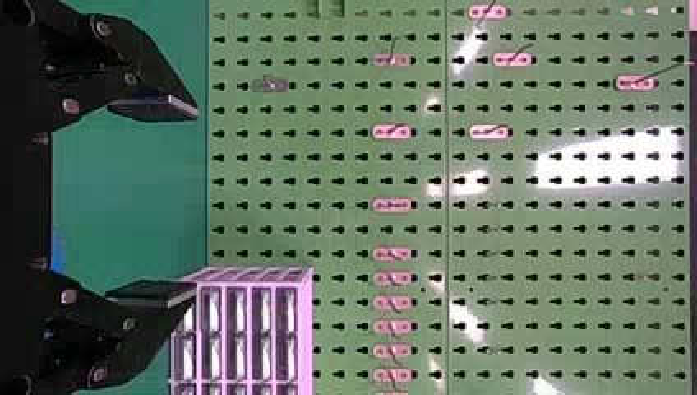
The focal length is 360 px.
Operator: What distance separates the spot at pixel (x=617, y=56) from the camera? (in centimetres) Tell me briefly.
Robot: 72.2 centimeters.
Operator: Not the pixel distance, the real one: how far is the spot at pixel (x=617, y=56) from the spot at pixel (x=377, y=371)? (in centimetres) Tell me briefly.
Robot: 81.2 centimeters
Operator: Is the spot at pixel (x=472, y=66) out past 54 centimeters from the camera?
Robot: Yes.
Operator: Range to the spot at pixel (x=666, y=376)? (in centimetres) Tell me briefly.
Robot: About 71.6 centimeters from the camera.
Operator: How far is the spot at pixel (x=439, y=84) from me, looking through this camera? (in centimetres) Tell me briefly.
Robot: Looks like 75.4 centimeters.
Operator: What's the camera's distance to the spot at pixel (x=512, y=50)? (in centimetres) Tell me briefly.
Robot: Approximately 72.7 centimeters.
